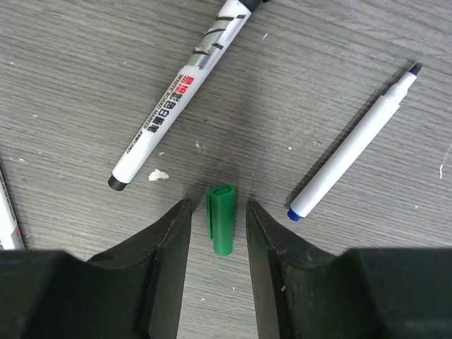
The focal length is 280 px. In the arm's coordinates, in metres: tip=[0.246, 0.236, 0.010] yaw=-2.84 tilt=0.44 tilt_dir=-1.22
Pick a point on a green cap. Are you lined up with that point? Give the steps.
Green cap: pixel (220, 198)
Spot straight below the gripper: (218, 205)
Gap right in the picture ≈ 0.002 m
Gap up in the picture ≈ 0.009 m
Picture right, in the arm's axes = (cos(yaw), sin(yaw)) = (cos(-2.84), sin(-2.84)) = (-0.955, -0.297)
Picture up, in the arm's axes = (-sin(yaw), cos(yaw)) = (0.297, -0.955)
Move = gap right × picture right + gap up × picture up = 0.002 × (-0.955, -0.297) + 0.009 × (0.297, -0.955) = (0.001, -0.009) m
Target = tip + move = (0.246, 0.236) + (0.001, -0.009) = (0.247, 0.227) m
Distance to move = √(0.001² + (-0.009)²) = 0.009 m
Lined up (within 0.02 m)? 0.009 < 0.02, so yes
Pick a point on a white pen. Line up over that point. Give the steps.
White pen: pixel (386, 105)
Spot straight below the gripper: (218, 205)
Gap right in the picture ≈ 0.072 m
Gap up in the picture ≈ 0.056 m
Picture right, in the arm's axes = (cos(yaw), sin(yaw)) = (cos(-2.84), sin(-2.84)) = (-0.955, -0.297)
Picture up, in the arm's axes = (-sin(yaw), cos(yaw)) = (0.297, -0.955)
Move = gap right × picture right + gap up × picture up = 0.072 × (-0.955, -0.297) + 0.056 × (0.297, -0.955) = (-0.052, -0.075) m
Target = tip + move = (0.246, 0.236) + (-0.052, -0.075) = (0.194, 0.161) m
Distance to move = √((-0.052)² + (-0.075)²) = 0.091 m
Lined up before moving (within 0.02 m)? 0.091 ≥ 0.02, so no
